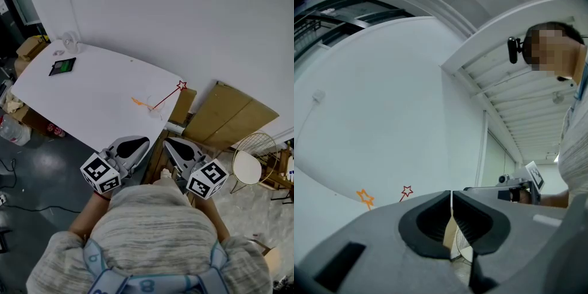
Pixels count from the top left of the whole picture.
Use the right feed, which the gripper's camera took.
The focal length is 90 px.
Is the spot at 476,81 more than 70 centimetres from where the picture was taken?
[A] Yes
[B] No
[A] Yes
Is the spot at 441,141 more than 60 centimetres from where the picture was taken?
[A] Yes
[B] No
[A] Yes
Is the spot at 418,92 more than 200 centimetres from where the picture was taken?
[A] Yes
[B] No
[B] No
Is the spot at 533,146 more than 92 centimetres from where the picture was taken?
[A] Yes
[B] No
[A] Yes
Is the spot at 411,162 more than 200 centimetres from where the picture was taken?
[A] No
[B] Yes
[A] No
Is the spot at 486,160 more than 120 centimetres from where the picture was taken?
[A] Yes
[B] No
[A] Yes
